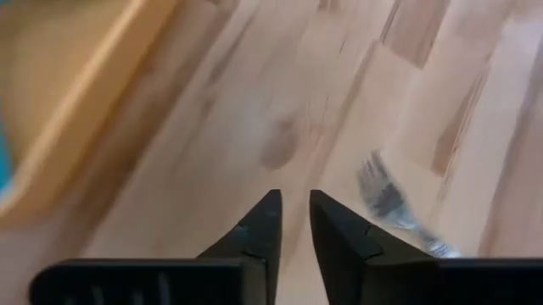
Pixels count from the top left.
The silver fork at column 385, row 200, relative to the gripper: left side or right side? Right
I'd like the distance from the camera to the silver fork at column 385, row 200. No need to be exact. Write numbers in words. One hundred seventy-two millimetres
